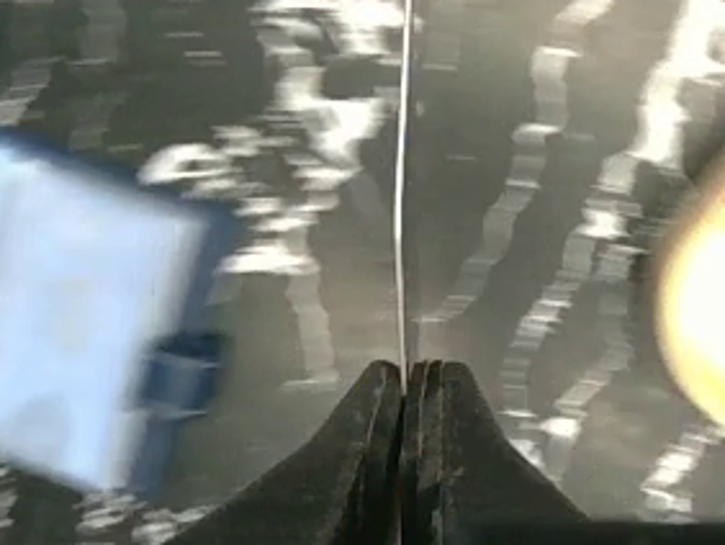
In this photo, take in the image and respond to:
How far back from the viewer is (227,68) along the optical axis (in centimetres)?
32.1

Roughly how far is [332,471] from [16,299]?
246mm

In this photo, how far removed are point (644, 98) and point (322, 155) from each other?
0.102m

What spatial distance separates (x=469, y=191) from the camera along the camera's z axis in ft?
1.049

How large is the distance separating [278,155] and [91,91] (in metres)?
0.062

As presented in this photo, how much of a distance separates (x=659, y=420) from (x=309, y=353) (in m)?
0.118

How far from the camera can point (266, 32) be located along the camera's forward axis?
317mm

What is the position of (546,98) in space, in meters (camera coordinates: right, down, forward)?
(0.057, -0.054, 0.311)

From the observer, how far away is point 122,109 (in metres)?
0.327

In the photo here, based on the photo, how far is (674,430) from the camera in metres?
0.328

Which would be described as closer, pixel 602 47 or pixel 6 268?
pixel 602 47

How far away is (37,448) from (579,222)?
0.188m

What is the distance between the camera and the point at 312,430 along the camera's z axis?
1.121ft

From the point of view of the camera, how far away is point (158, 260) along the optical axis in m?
0.320

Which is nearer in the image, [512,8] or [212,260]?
[512,8]

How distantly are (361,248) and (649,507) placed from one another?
0.131m

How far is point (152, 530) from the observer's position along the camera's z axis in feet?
1.165

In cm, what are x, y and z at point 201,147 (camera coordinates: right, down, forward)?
(-5.0, -4.0, 32.6)

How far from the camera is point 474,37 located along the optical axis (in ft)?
1.017

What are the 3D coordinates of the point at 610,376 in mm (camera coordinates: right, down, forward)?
(82, 34, 327)
